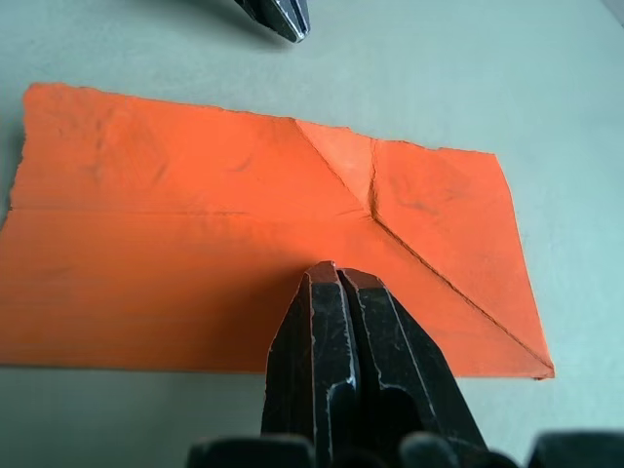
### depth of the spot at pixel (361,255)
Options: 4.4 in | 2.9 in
4.4 in

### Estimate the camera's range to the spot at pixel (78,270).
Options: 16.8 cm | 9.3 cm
9.3 cm

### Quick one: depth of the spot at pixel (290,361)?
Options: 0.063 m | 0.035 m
0.063 m

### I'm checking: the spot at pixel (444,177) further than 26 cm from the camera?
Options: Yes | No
No

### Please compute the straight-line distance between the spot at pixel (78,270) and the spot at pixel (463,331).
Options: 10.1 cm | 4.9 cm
10.1 cm

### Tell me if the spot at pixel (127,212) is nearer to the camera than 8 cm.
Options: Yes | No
No

